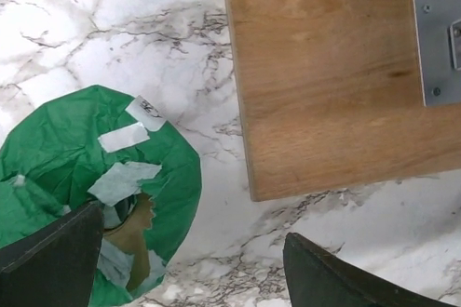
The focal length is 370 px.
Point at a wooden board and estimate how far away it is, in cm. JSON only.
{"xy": [335, 116], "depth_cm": 32.1}
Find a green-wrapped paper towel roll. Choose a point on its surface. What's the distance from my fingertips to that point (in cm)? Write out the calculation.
Where the fingertips would meet: at (185, 242), depth ≈ 14.9 cm
Green-wrapped paper towel roll: at (98, 144), depth ≈ 17.7 cm
Forward = object depth - fingertip depth = 17.7 - 14.9 = 2.8 cm
Right of the fingertips ≈ -4.3 cm
Down from the fingertips ≈ -4.4 cm
Total distance = √(forward² + right² + down²) = √(2.8² + (-4.3)² + (-4.4)²) = 6.8 cm
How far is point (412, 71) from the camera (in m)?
0.330
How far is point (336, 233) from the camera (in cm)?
34.3
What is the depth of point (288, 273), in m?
0.138
